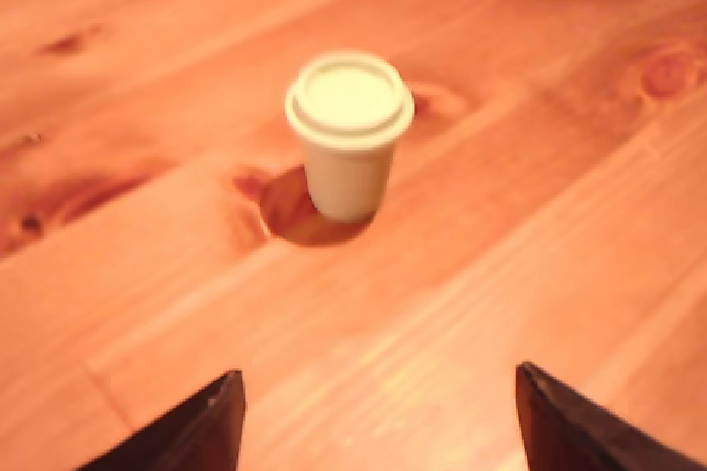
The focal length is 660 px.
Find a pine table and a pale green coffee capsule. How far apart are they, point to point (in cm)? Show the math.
Pine table: pixel (640, 250), depth ≈ 20.6 cm
Pale green coffee capsule: pixel (348, 135), depth ≈ 17.9 cm
Gap in the image plane ≈ 9.6 cm
Depth gap = 20.6 − 17.9 = 2.7 cm
Distance = √(gap in the image plane² + depth gap²) = √(9.6² + 2.7²) = 10.0 cm
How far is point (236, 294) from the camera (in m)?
0.191
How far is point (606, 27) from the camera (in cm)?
28.4
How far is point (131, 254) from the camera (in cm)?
20.0
